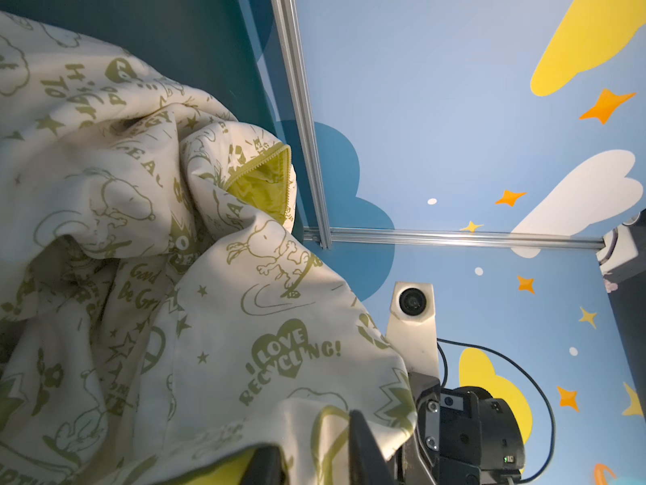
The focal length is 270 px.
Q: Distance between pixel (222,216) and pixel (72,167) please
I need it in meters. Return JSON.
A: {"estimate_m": 0.082}
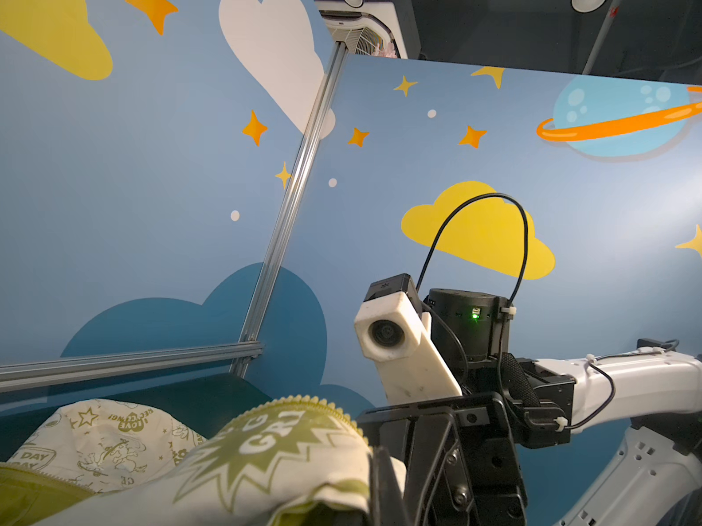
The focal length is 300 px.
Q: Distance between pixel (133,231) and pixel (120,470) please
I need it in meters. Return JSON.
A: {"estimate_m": 0.351}
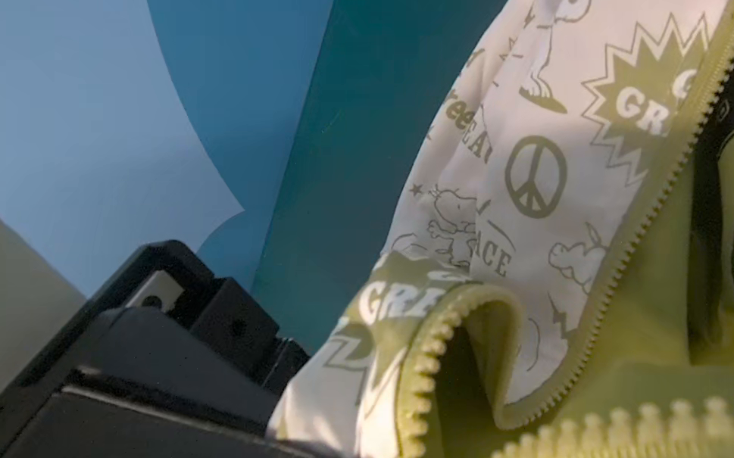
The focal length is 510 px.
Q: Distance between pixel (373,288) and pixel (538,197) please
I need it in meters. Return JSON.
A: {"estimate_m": 0.095}
